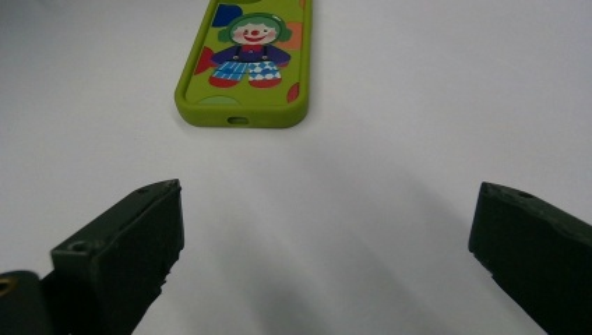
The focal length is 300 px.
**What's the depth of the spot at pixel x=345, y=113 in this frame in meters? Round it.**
0.17 metres

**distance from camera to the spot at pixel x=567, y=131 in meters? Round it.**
0.16 metres

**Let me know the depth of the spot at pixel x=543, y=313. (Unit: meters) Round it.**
0.07 metres

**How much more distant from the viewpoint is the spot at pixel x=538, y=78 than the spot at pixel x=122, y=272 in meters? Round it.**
0.12 metres

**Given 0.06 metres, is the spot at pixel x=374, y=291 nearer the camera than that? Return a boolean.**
false

